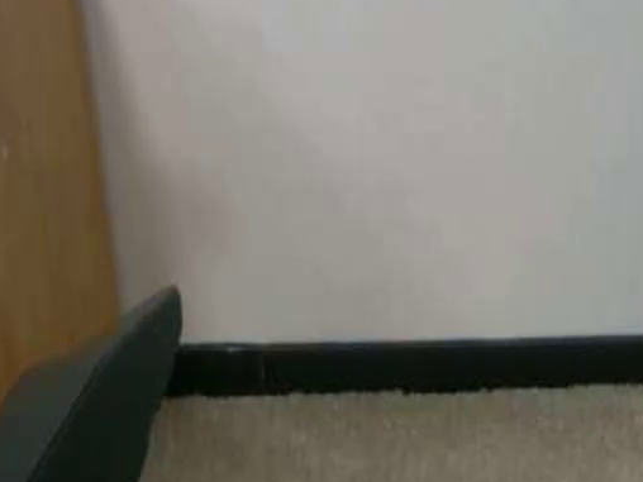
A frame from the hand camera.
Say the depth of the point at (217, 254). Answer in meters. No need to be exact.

0.70 metres

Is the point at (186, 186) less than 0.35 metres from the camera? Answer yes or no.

no

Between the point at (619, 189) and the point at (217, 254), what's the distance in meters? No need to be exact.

0.45 metres

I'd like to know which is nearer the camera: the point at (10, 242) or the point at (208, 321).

the point at (10, 242)

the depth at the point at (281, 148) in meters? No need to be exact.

0.65 metres

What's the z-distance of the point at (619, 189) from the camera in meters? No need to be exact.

0.64 metres

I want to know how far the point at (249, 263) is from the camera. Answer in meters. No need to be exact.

0.70 metres

